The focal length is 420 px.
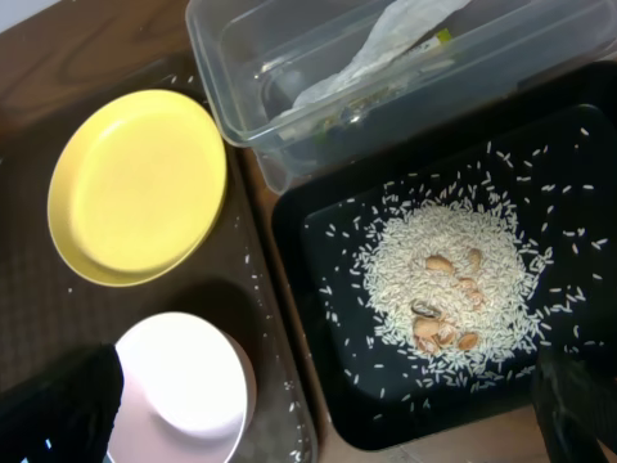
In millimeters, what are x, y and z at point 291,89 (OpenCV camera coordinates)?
(-15, -127, 374)

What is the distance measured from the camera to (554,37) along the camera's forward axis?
0.280 metres

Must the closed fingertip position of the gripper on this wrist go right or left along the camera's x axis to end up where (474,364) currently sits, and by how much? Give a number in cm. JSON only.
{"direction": "right", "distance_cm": 11.3}

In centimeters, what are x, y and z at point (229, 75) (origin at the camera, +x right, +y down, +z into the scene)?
(-5.7, -11.3, 30.3)

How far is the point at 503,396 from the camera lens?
0.273 metres

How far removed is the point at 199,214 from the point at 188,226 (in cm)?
1.5

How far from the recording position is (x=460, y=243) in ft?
0.999

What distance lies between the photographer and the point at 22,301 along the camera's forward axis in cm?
40.5

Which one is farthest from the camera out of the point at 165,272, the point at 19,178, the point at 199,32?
the point at 19,178

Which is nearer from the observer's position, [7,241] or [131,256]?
[131,256]

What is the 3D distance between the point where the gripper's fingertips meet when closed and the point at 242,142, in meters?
0.197

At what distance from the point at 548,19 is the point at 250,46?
0.722ft

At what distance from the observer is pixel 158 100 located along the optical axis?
1.297 ft

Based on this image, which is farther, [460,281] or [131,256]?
[131,256]

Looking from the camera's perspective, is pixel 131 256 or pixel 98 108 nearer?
pixel 131 256

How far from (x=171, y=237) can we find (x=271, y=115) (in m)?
0.139

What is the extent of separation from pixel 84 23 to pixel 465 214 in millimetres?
461

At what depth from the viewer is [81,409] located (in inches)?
3.26

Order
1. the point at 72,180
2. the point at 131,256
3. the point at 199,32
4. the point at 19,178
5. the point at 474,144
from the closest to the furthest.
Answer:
1. the point at 199,32
2. the point at 474,144
3. the point at 131,256
4. the point at 72,180
5. the point at 19,178

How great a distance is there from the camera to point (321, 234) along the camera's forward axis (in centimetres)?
33.8

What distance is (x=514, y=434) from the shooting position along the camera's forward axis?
0.889 feet

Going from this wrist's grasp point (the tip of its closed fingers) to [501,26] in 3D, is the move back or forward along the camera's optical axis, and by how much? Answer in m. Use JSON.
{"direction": "forward", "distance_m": 0.134}

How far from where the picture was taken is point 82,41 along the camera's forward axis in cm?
46.6

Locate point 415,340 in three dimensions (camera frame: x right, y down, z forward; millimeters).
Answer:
(78, 78, 299)

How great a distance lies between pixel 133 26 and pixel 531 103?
40.4 centimetres

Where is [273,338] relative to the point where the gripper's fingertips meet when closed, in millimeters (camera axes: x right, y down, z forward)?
(-30, 50, 235)

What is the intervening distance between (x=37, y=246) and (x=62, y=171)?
0.078m
